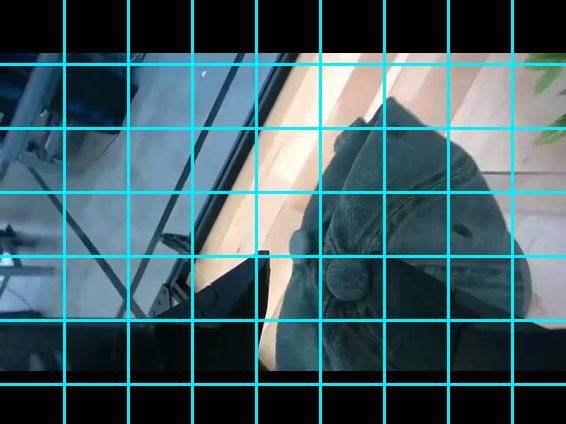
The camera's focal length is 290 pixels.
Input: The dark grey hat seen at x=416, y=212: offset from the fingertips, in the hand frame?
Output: 0.043 m to the right / 0.017 m up / 0.014 m forward
